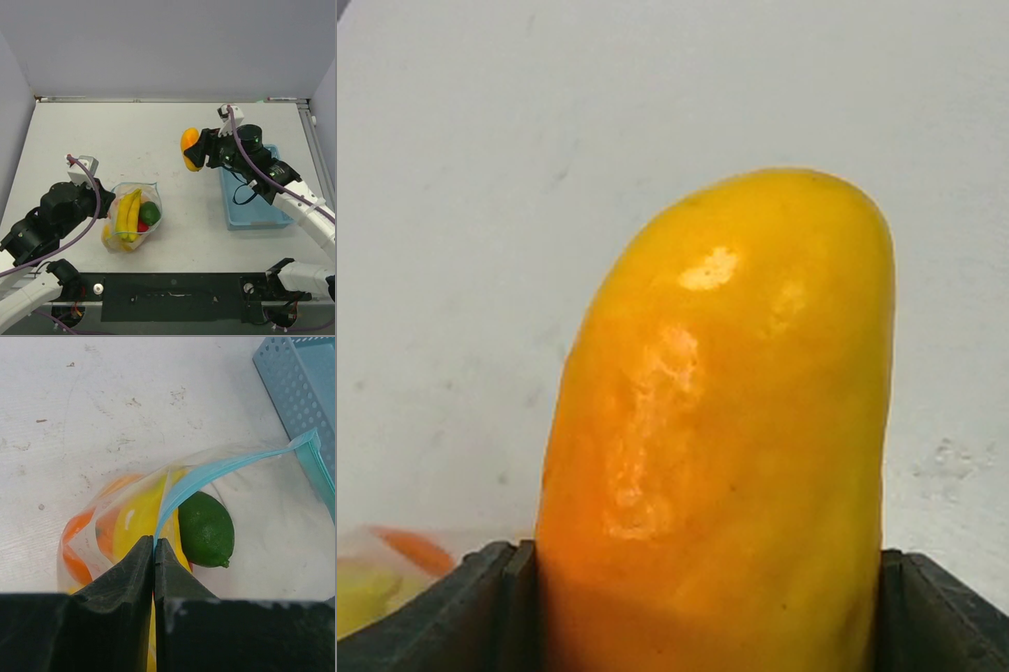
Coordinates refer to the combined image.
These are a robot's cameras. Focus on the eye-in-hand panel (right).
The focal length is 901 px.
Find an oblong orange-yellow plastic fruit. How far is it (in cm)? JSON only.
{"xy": [722, 517], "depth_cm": 12.0}
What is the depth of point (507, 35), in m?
0.604
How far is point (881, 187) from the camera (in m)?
0.459
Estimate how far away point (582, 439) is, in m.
0.128
